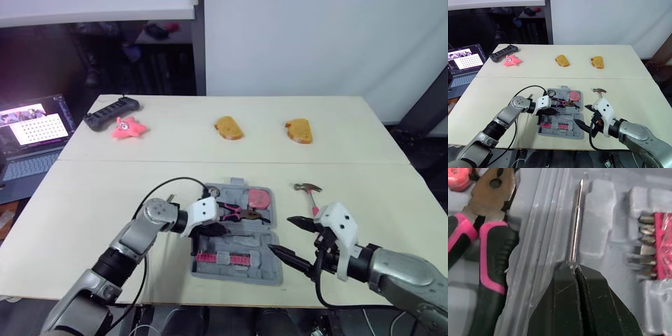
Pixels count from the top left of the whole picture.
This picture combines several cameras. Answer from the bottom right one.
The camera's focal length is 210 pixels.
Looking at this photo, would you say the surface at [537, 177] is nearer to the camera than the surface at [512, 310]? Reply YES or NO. NO
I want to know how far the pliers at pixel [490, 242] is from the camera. About 0.123 meters
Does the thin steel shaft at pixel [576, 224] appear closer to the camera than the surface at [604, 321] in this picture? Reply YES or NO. NO
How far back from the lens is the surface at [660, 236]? About 0.137 meters
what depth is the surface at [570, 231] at About 0.135 meters
